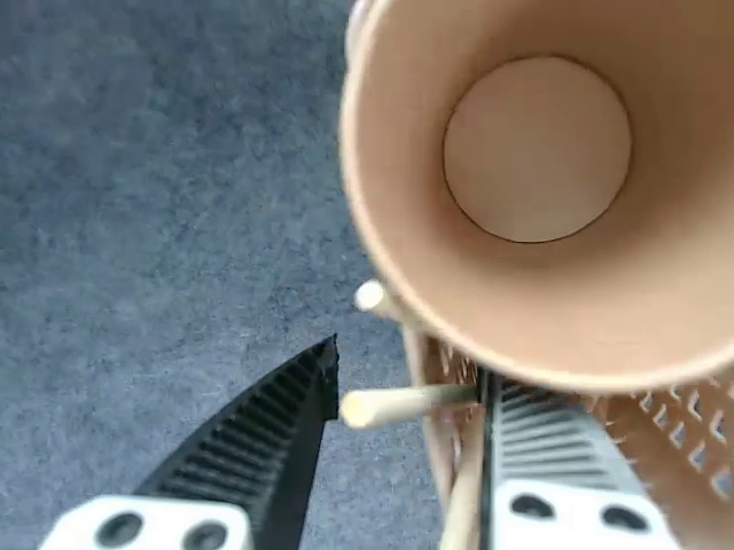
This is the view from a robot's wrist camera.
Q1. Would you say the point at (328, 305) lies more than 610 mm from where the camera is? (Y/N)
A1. N

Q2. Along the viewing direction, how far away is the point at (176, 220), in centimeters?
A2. approx. 27.1 cm

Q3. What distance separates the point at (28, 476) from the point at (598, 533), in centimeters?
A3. approx. 33.4 cm

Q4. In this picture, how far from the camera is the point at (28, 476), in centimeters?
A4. approx. 30.0 cm

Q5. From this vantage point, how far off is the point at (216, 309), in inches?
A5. approx. 10.8 in

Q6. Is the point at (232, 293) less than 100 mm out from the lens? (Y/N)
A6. N

